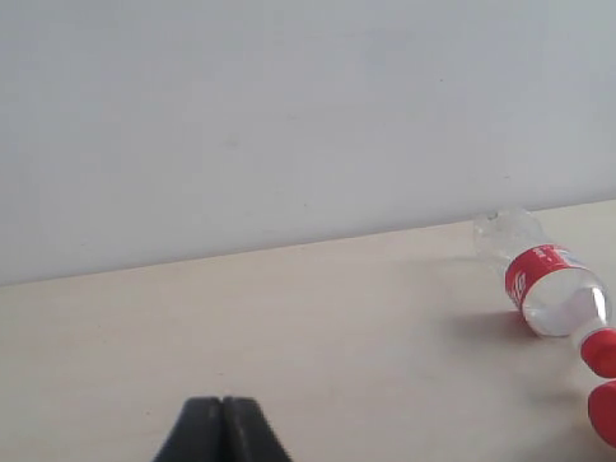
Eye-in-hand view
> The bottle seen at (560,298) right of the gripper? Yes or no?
Yes.
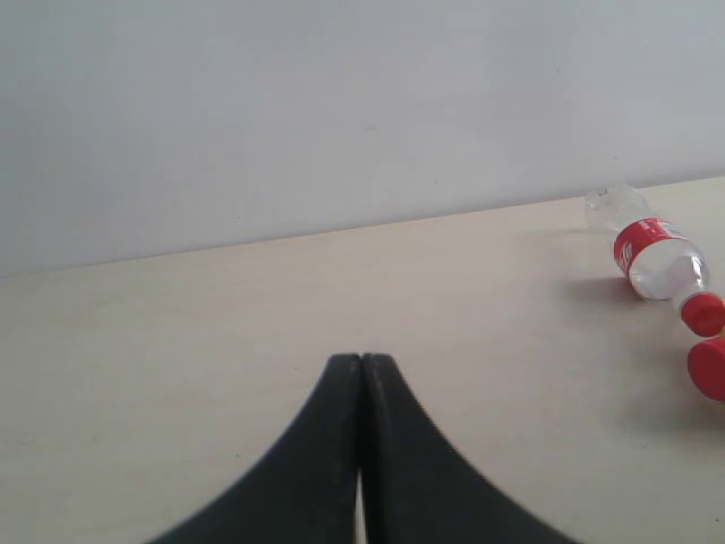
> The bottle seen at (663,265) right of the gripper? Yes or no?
Yes.
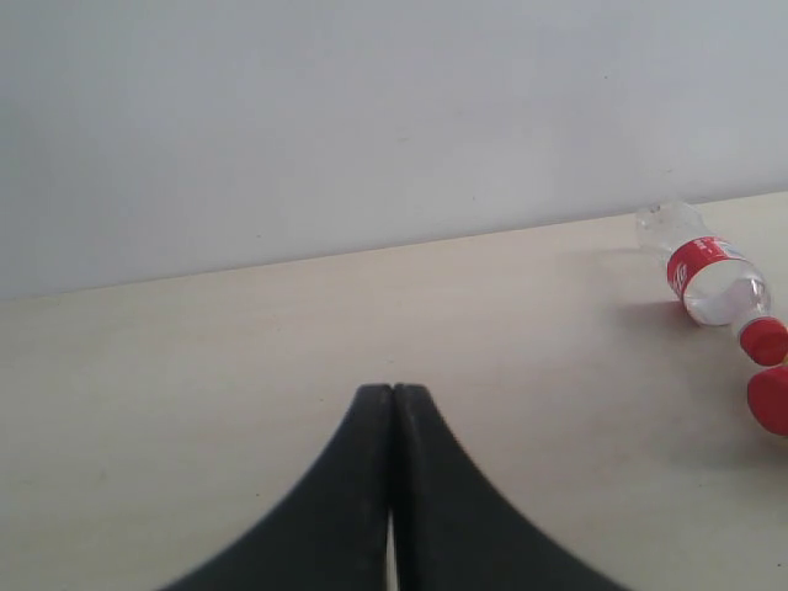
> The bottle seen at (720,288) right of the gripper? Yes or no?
Yes.
